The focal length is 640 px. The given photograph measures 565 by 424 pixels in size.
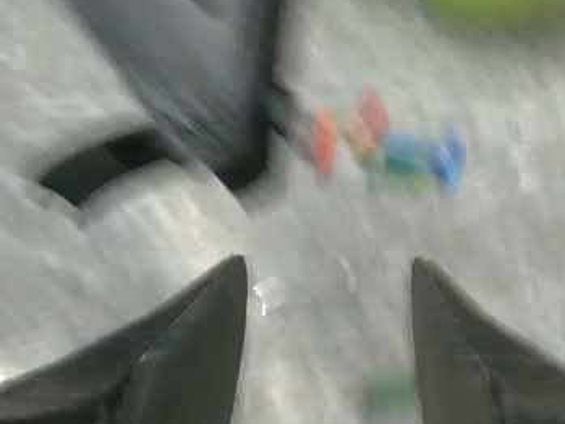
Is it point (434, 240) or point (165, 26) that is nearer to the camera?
point (165, 26)

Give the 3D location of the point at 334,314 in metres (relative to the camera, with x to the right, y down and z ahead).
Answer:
(0.033, 0.064, 0.397)

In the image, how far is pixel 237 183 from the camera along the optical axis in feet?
0.496

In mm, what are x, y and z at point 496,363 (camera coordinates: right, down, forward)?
(29, 20, 83)

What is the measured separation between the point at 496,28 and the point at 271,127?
0.437 meters

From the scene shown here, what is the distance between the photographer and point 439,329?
0.326ft

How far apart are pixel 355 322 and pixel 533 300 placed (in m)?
0.122

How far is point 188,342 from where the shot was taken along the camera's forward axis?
4.00 inches

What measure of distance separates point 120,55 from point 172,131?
20 mm

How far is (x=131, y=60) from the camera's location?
13.8cm

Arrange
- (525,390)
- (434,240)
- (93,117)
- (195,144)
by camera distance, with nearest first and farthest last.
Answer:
1. (525,390)
2. (195,144)
3. (434,240)
4. (93,117)

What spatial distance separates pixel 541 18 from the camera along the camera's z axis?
53.5 cm

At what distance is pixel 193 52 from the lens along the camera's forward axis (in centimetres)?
13.5

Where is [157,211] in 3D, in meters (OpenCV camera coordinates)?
(-0.080, -0.001, 0.425)

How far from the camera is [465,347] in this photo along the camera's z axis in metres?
0.089

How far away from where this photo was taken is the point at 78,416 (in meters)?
0.065

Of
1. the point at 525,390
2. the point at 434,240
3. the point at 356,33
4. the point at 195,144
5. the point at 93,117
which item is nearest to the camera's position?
the point at 525,390

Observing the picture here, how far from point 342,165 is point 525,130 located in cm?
15.0

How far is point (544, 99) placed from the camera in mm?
491

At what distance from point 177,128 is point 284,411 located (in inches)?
10.56

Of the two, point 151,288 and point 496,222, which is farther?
point 496,222

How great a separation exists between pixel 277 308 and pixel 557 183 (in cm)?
22.9
